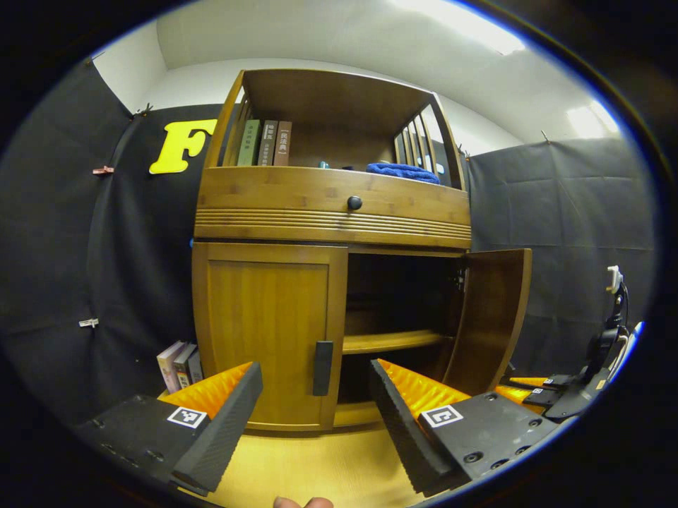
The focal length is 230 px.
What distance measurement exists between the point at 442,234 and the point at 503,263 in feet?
0.469

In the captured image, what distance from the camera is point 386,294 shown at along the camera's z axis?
81.5 centimetres

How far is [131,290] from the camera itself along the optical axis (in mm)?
615

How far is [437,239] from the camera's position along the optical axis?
0.418m

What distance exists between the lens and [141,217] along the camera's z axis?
63.3 centimetres

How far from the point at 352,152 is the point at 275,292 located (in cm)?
71.8

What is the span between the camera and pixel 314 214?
0.384 meters

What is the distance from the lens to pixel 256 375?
0.126 m

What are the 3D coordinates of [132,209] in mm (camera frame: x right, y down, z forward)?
(-825, -212, 612)

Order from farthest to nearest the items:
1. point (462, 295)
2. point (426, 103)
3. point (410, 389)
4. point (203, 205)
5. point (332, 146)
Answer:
point (332, 146), point (426, 103), point (462, 295), point (203, 205), point (410, 389)

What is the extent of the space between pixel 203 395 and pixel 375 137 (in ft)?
3.355

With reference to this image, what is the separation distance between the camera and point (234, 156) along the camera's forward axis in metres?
0.532

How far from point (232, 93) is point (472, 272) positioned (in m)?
0.749

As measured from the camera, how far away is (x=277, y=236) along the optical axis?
36.8 centimetres

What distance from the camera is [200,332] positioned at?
0.336 meters

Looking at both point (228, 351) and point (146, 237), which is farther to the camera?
point (146, 237)

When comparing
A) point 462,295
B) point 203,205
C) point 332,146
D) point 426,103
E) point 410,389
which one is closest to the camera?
point 410,389

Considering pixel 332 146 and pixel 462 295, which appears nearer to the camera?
pixel 462 295

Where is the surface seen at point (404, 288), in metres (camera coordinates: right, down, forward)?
(0.229, 0.133, 0.756)

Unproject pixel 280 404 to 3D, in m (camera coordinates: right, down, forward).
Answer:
(-0.116, 0.377, 0.380)

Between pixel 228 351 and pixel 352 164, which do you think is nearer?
pixel 228 351

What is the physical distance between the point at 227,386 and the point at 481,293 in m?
0.445

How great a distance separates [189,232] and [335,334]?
0.692 metres
